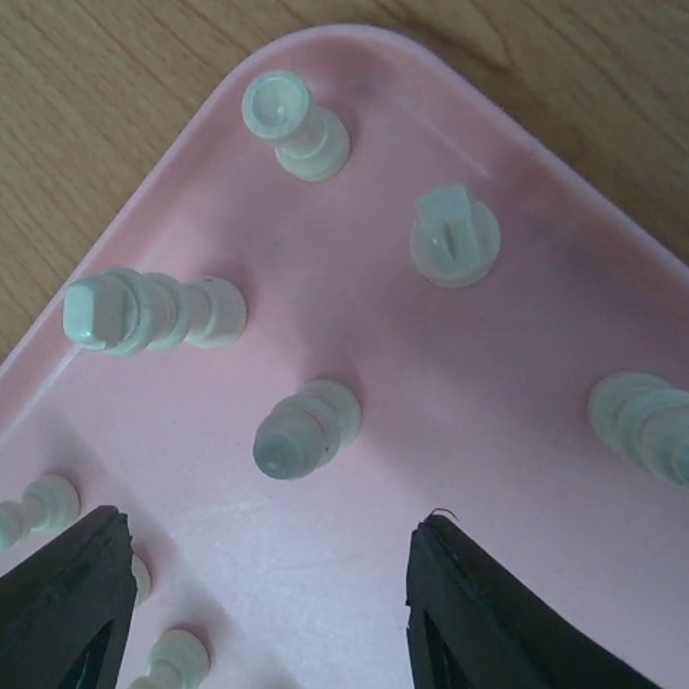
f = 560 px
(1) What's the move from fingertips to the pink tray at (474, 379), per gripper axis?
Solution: 4.4 centimetres right, then 1.0 centimetres up, then 3.9 centimetres forward
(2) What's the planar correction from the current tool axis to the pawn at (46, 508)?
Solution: 6.3 centimetres left, then 3.6 centimetres down
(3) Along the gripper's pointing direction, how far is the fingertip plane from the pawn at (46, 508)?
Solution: 4.7 centimetres
